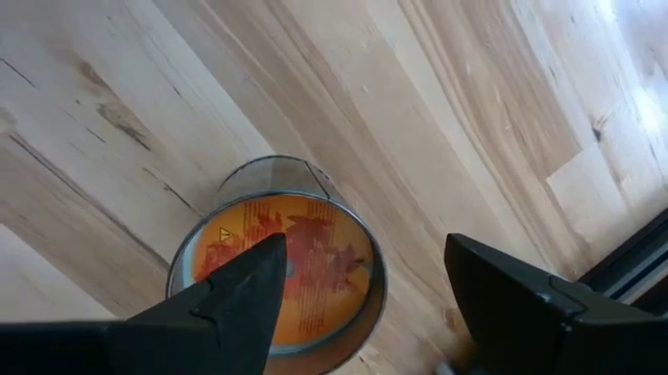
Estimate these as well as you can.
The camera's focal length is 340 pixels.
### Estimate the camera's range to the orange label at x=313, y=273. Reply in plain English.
13.4 cm.

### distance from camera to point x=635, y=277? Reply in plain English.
Around 24.3 cm.

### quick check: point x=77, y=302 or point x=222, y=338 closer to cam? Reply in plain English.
Point x=222, y=338 is closest.

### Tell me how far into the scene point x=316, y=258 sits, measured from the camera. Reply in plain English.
13.1 cm or so.

